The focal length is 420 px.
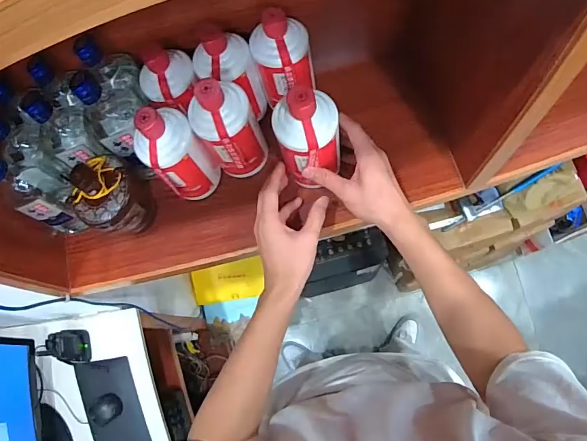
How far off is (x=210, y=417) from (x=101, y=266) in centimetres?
28.9

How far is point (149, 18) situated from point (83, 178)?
0.667 feet

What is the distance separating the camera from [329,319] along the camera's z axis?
5.278 ft

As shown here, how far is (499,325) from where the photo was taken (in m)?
0.407

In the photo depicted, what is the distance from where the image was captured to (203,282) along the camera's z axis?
1312mm

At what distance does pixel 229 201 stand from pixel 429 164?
291 mm

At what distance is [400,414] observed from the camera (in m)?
0.374

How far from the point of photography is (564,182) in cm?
81.1

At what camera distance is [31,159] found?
0.491m

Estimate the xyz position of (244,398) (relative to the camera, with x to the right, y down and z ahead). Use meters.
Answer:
(-0.058, 0.202, 0.443)

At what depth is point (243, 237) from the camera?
603mm

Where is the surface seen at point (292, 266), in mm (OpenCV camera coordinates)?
(-2, 53, 488)

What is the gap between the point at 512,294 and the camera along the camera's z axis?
1521 mm

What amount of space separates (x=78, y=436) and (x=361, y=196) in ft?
2.699

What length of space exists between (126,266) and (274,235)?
252 mm

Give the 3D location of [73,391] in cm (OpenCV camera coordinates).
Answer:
(-48.8, 39.1, 78.4)

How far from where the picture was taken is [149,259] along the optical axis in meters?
0.591
